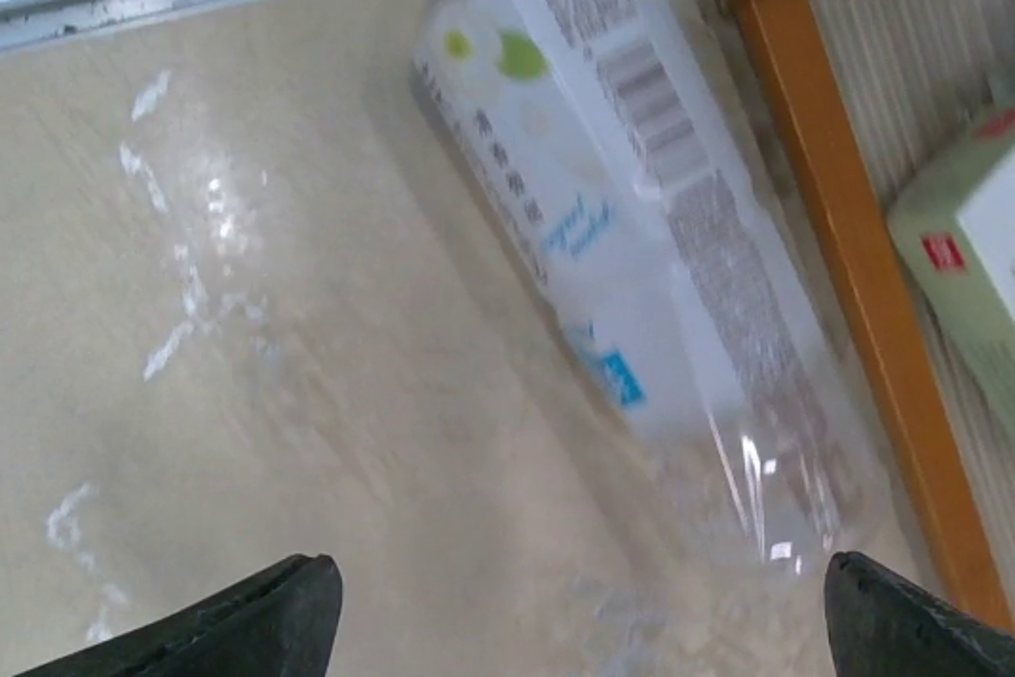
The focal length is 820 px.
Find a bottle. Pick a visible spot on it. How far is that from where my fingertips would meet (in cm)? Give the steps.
Where the fingertips would meet: pixel (579, 569), depth: about 14.8 cm
Bottle: pixel (565, 86), depth: about 17.8 cm
Forward = object depth - fingertip depth = 17.8 - 14.8 = 3.0 cm
Right of the fingertips: about -0.5 cm
Down from the fingertips: about -10.0 cm
Straight-line distance = sqrt(forward^2 + right^2 + down^2) = sqrt(3.0^2 + (-0.5)^2 + (-10.0)^2) = 10.5 cm
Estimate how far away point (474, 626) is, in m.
0.26
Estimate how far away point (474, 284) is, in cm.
24.0
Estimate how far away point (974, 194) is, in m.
0.23
